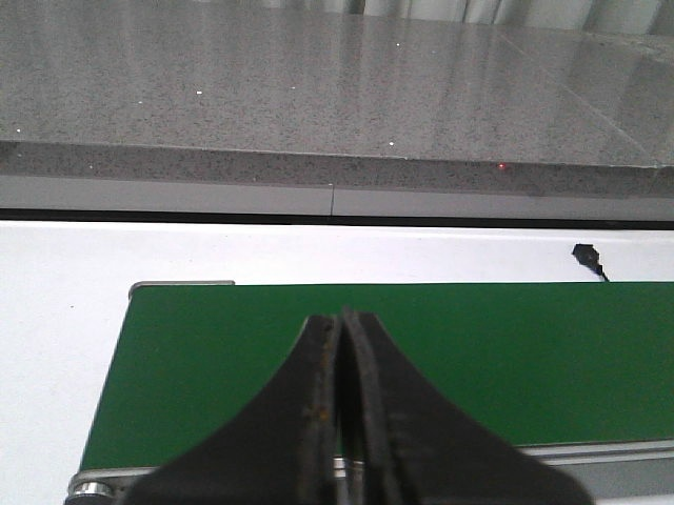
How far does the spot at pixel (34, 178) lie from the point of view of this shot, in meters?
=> 0.552 m
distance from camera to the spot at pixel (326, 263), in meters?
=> 0.559 m
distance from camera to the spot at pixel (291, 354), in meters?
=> 0.097 m
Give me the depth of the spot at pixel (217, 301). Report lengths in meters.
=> 0.401 m
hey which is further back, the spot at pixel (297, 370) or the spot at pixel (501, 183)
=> The spot at pixel (501, 183)
